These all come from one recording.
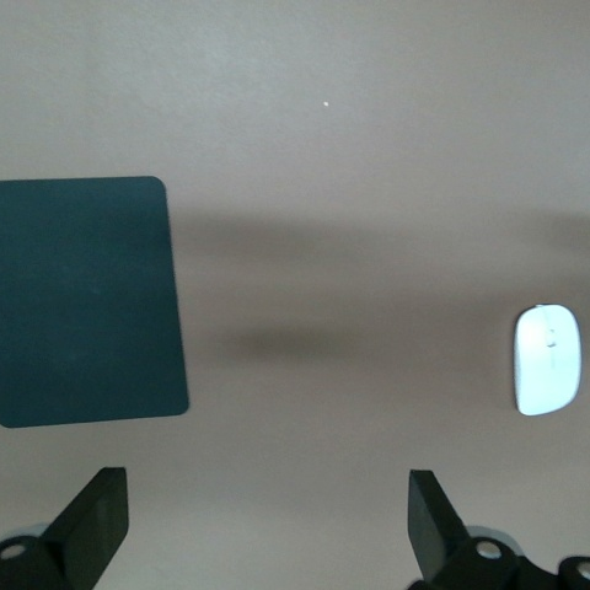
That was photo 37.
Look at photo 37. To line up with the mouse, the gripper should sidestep right.
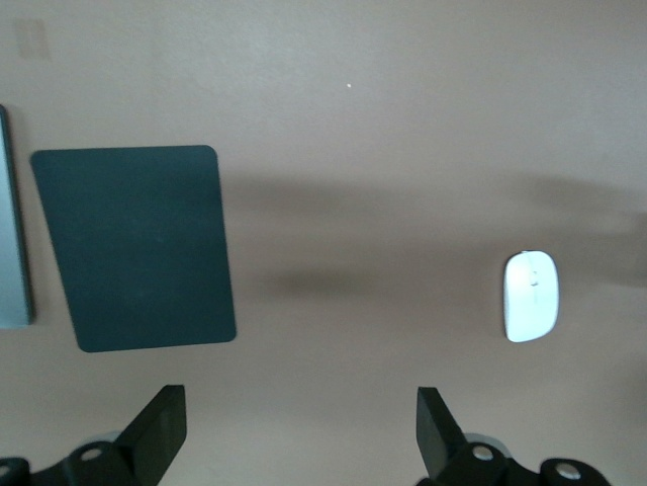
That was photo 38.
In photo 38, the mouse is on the right.
